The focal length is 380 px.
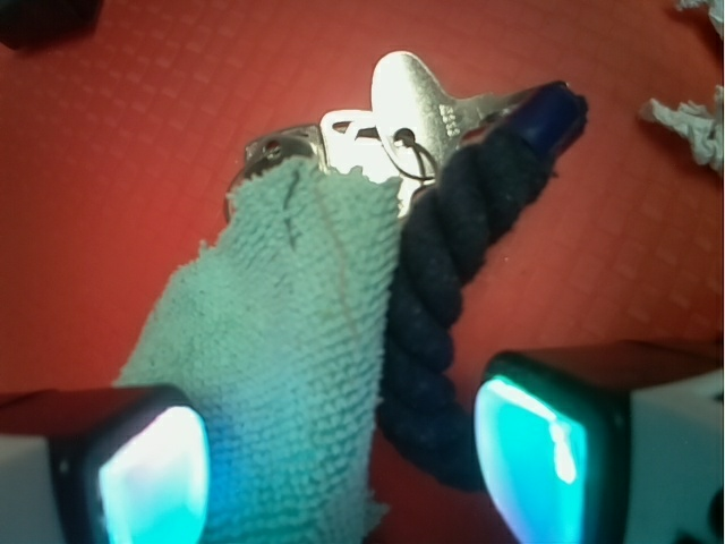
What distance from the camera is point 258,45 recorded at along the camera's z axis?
11.2 centimetres

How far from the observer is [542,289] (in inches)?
3.61

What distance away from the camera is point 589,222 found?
3.58 inches

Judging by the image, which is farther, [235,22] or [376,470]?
[235,22]

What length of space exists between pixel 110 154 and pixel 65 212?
25mm

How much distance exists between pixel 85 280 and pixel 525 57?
0.484 feet

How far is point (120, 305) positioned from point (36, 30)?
0.111 m

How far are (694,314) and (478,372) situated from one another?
0.056m

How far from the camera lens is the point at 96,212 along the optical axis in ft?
0.384

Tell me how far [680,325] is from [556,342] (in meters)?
0.031

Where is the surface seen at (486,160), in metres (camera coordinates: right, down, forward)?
(0.030, -0.025, 0.078)

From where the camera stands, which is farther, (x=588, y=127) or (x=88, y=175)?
(x=88, y=175)

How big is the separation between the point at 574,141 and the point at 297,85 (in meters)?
0.078

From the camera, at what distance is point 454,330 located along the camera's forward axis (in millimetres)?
94

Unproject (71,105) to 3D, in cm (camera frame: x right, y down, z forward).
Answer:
(-9.6, -6.1, 12.3)

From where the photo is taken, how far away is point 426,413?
0.074 meters

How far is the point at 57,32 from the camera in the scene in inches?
4.86

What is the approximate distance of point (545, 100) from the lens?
8.7 centimetres

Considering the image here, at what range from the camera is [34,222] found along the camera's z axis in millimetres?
122

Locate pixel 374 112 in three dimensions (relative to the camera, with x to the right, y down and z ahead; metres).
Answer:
(0.008, -0.045, 0.101)
